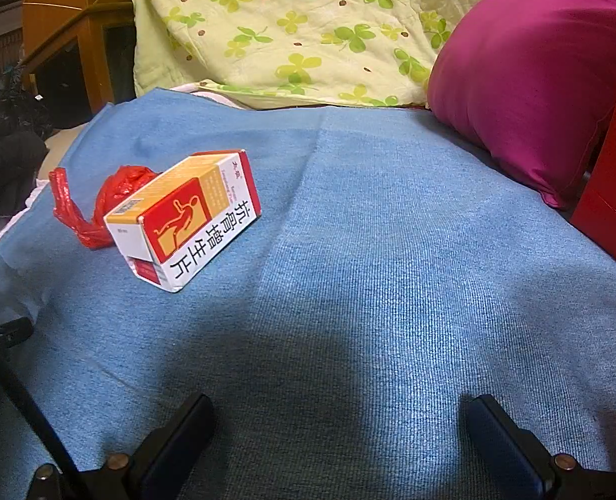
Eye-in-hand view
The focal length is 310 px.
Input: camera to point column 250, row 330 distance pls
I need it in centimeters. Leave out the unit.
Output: 12.5
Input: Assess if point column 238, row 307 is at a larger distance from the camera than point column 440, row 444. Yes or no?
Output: Yes.
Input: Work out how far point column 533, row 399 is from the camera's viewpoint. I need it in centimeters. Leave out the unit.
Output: 8.2
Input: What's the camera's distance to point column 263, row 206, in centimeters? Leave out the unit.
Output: 20.6
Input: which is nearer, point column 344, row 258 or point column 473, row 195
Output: point column 344, row 258
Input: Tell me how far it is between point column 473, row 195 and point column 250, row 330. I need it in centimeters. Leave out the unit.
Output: 18.5
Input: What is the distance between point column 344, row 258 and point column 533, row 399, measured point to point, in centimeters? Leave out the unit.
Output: 10.9
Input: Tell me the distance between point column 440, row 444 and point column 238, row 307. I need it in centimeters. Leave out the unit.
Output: 10.1
